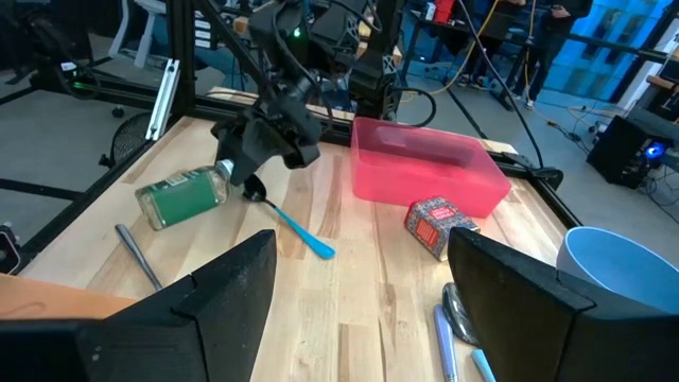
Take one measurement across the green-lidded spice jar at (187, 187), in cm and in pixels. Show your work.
Real size ≈ 5.0 cm
Edge pixels: (182, 173), (197, 214)
Size in the image = √((197 − 182)² + (214 − 173)²) = 44 px
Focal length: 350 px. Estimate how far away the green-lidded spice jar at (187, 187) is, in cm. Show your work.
Distance from the camera = focal length × real size / size in the image = 350 × 5.0 / 44 = 39.8 cm
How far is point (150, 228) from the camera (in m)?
0.410
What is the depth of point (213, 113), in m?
0.667
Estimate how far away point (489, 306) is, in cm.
8.9
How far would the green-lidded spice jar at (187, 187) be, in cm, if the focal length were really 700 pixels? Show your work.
Distance from the camera = focal length × real size / size in the image = 700 × 5.0 / 44 = 79.5 cm
